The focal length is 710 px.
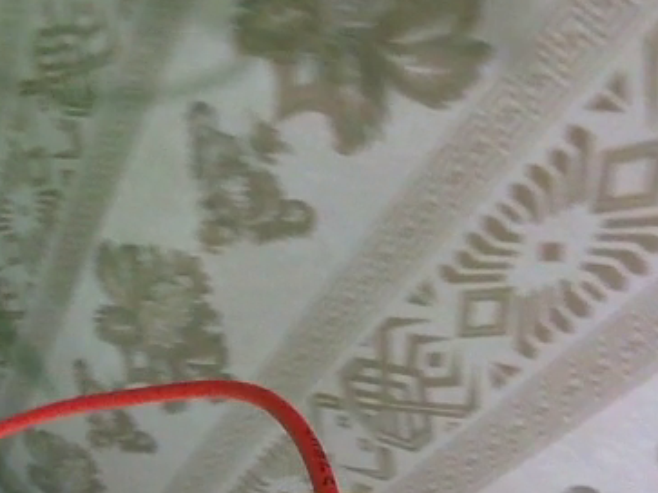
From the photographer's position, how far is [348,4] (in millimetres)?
159

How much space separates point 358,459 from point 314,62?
0.115 m

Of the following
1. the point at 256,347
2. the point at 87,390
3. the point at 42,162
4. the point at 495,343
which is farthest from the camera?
the point at 87,390

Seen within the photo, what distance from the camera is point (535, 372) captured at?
16.6cm

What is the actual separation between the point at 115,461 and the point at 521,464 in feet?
0.596

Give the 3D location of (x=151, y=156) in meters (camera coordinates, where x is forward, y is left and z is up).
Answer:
(0.212, 0.053, 0.027)

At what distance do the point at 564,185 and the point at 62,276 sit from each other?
0.189 metres

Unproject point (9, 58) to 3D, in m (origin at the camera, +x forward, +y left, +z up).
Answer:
(0.232, 0.105, 0.062)

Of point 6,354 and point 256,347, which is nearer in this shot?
point 256,347

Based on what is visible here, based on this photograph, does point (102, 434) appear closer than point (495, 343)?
No

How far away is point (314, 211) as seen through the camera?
0.606 ft

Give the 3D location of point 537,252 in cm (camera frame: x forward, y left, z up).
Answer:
(15.5, -4.5, -0.1)

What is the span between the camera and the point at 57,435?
0.312 meters

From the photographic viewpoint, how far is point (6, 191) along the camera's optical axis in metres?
0.263

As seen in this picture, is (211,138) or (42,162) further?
(42,162)

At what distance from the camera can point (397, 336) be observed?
18.5 centimetres

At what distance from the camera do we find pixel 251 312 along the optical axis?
0.212 meters

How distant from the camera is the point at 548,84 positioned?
141mm

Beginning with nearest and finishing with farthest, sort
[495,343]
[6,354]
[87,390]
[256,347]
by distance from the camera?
[495,343], [256,347], [87,390], [6,354]

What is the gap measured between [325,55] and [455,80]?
0.033m

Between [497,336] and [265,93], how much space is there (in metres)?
0.083

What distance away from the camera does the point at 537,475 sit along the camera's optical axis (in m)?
0.176
